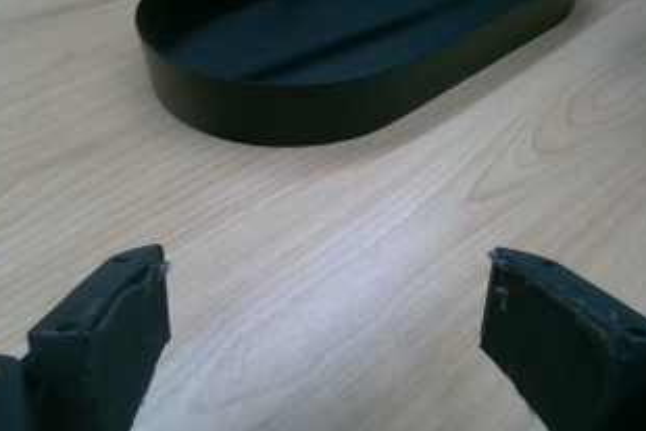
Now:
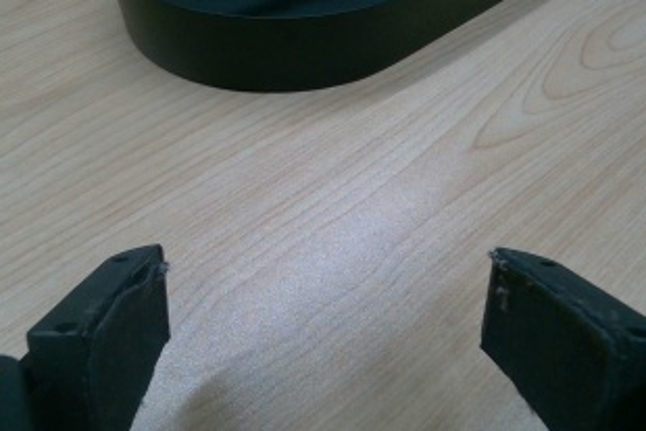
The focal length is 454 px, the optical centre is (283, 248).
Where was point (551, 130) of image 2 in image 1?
[540, 183]
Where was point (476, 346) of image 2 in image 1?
[472, 384]
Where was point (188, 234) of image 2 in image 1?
[210, 278]
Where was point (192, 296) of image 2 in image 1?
[214, 336]
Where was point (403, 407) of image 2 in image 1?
out of view
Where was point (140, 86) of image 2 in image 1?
[165, 140]
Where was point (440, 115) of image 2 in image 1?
[439, 169]
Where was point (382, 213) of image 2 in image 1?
[386, 260]
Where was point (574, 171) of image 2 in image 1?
[561, 222]
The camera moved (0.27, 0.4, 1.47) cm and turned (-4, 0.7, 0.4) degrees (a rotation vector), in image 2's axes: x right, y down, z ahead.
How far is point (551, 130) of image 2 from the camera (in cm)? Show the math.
Match in image 1: (540, 183)
Lens distortion: small
Corrected for the turn = (540, 183) rotated by (4, -0.7, -0.4) degrees = (535, 149)
Parallax in y = 149 - 130 = 19 px
Pixels from centre = 149 - 248 = -99 px
Depth = (focal length · move down - pixels from centre · move ahead) / parallax = (454 · 0.4 - (-99) · 1.47) / 19 = (181.6 - (-145.53)) / 19 = 327.13 / 19 = 17.2 cm
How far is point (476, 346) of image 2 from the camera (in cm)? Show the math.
Match in image 1: (472, 384)
Lens distortion: small
Corrected for the turn = (472, 384) rotated by (4, -0.7, -0.4) degrees = (463, 348)
Parallax in x = 463 - 476 = -13 px
Pixels from centre = 463 - 283 = 180 px
Depth = (focal length · move right - pixels from centre · move ahead) / parallax = (454 · 0.27 - 180 · 1.47) / (-13) = (122.58 - 264.6) / (-13) = -142.02 / (-13) = 10.9 cm
